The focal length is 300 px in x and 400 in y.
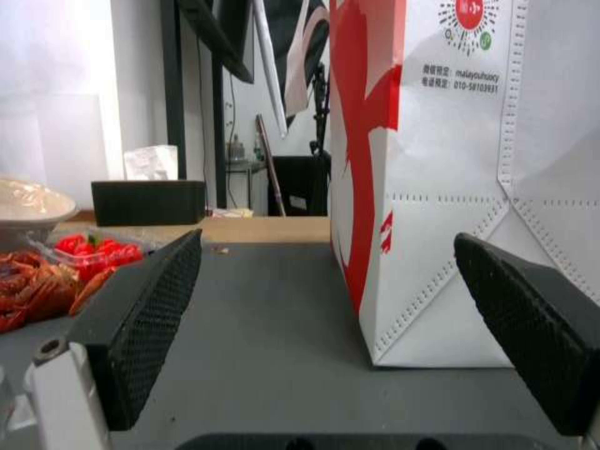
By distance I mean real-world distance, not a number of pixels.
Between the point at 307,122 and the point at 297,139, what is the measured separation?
144 mm

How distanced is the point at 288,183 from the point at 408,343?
2.58 m

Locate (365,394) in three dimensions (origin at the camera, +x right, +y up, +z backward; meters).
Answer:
(0.042, -0.085, -0.198)

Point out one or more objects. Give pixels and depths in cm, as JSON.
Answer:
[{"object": "bag", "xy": [450, 155], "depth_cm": 19.6}]

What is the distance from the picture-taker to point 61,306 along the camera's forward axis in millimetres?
300

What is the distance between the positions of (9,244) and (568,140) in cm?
67.5

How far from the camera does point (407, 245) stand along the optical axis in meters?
0.20

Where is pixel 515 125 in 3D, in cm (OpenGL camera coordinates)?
(14.0, 4.8, -19.6)

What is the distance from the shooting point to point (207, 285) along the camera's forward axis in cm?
38.2

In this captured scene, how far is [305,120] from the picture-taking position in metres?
2.65

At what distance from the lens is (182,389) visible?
212 mm

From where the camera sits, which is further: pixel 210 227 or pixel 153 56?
pixel 153 56

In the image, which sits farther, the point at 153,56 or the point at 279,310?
the point at 153,56

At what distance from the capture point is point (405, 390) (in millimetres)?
198

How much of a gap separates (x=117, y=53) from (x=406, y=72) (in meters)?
0.82

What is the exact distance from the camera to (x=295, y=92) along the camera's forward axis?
0.30m

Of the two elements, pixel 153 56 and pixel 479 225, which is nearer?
pixel 479 225

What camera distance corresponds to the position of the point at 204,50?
1.19 metres
